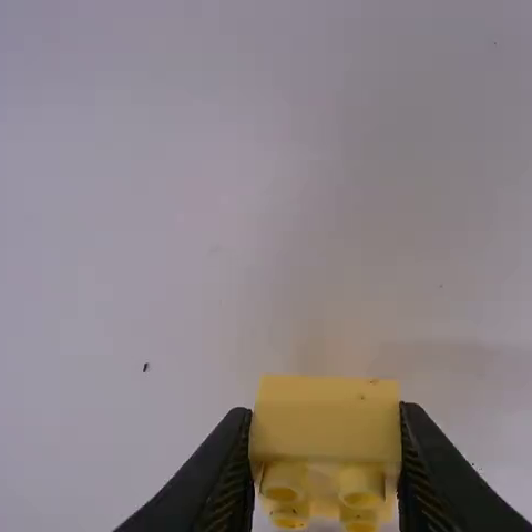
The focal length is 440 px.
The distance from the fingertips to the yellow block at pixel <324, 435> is 7 mm.
